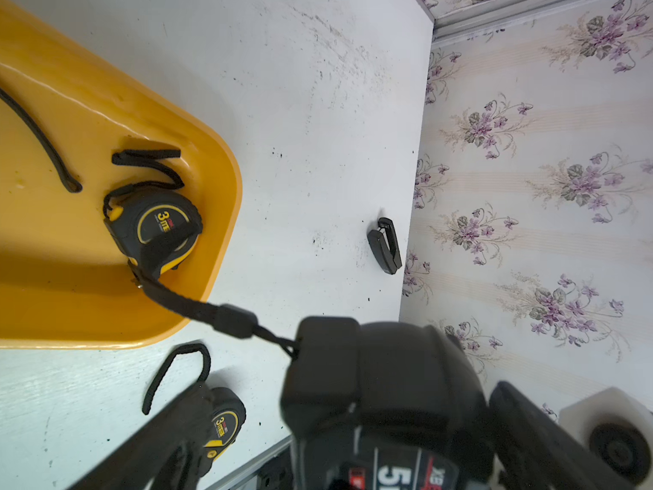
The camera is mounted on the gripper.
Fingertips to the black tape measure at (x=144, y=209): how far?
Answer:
Approx. 219 millimetres
